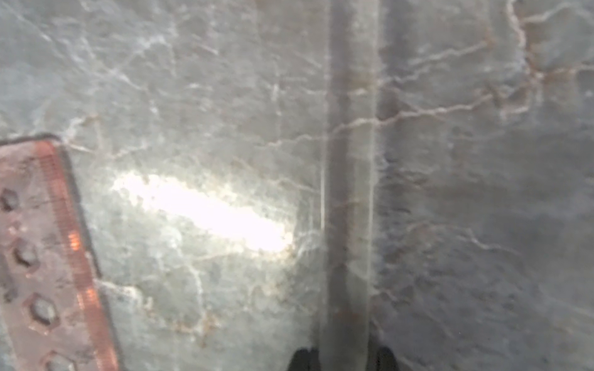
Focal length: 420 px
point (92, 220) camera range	11.0 cm
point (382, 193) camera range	9.0 cm
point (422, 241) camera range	9.1 cm
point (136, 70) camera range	9.5 cm
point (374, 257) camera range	9.5 cm
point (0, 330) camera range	12.9 cm
